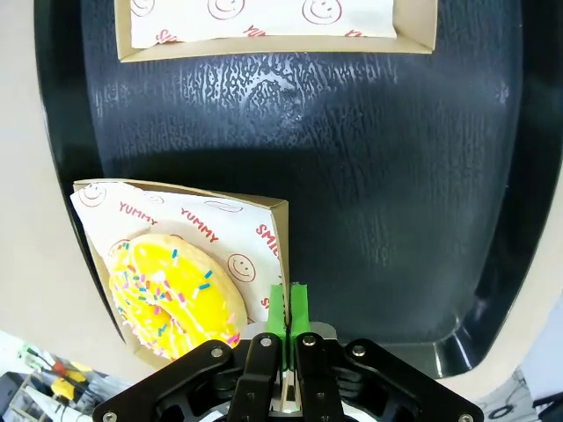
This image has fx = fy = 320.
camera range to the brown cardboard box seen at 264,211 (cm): 14.2
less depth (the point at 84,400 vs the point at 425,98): point at 425,98
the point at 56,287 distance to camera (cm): 26.0
